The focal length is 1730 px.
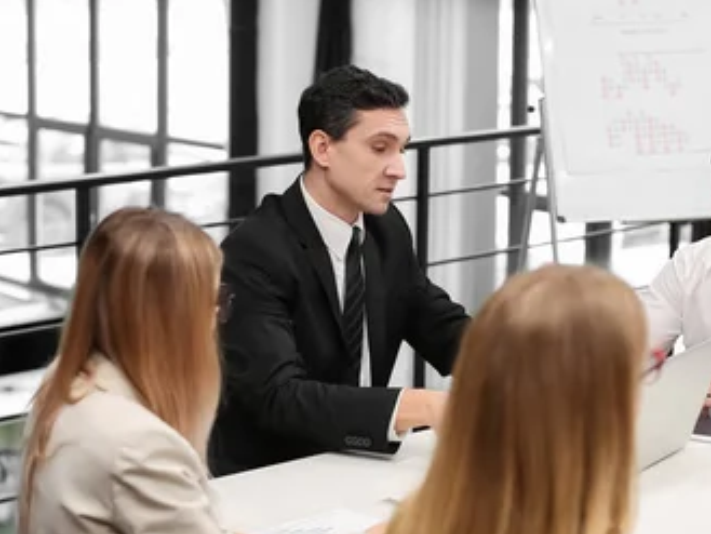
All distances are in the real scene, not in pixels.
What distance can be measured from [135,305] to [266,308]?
2.93 feet

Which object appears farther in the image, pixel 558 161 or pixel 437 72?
pixel 437 72

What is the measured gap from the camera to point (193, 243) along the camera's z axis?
1.93 metres

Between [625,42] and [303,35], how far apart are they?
4.53m

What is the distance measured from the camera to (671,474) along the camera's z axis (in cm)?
259

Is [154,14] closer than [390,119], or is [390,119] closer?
[390,119]

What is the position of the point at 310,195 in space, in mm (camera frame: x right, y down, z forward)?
(-77, -121, 2932)

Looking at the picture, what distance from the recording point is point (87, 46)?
10151 millimetres

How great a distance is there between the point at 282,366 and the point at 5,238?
8.75 m

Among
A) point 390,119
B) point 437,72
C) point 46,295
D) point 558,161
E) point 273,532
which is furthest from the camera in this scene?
point 46,295

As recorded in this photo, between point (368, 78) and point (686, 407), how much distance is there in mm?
810

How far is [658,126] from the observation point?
4.38m

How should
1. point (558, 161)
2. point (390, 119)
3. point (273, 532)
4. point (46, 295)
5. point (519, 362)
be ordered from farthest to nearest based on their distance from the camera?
point (46, 295), point (558, 161), point (390, 119), point (273, 532), point (519, 362)

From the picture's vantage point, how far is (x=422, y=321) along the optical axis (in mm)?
3080

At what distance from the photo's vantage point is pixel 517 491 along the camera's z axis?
4.73 feet

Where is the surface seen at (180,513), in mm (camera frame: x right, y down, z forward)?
(-193, 271, 1914)

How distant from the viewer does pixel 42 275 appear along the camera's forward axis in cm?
1129

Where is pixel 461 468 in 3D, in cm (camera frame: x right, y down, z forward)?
(9, 17, 146)

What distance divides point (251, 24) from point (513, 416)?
758 cm

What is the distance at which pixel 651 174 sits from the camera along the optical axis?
4361mm

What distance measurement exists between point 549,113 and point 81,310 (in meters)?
2.50

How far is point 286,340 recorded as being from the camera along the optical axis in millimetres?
2772

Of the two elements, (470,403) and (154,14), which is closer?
(470,403)
